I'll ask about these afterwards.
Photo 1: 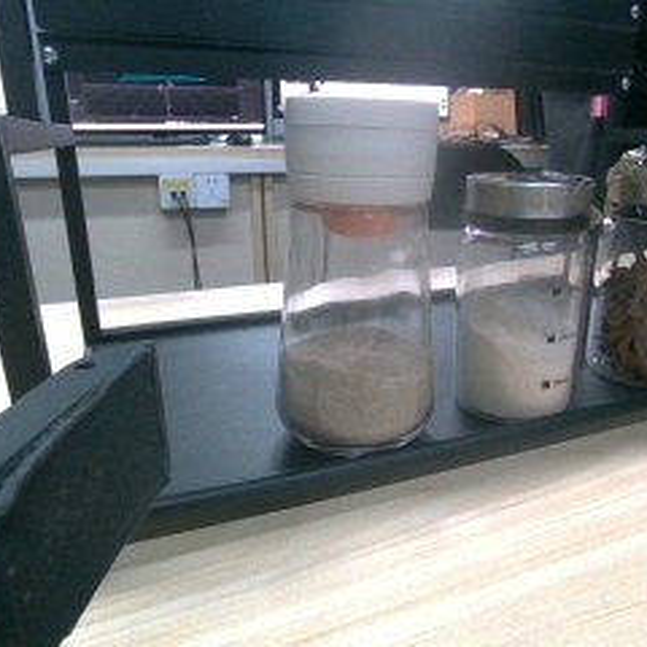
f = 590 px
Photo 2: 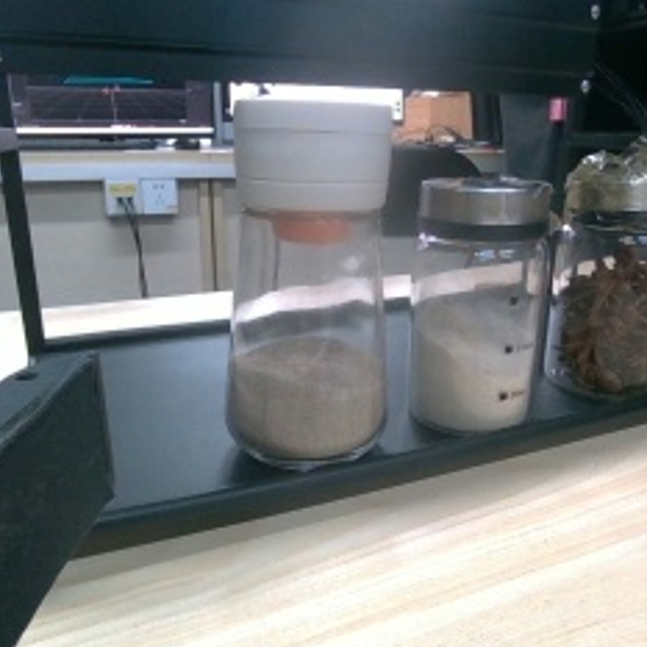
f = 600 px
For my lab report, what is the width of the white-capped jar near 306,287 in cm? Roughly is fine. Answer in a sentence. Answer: A gripper closing on the white-capped jar near 306,287 needs an opening of about 6cm.
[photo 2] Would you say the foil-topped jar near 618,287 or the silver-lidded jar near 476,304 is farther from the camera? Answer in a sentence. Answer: Depth comparison of the foil-topped jar near 618,287 and the silver-lidded jar near 476,304: the farther is the foil-topped jar.
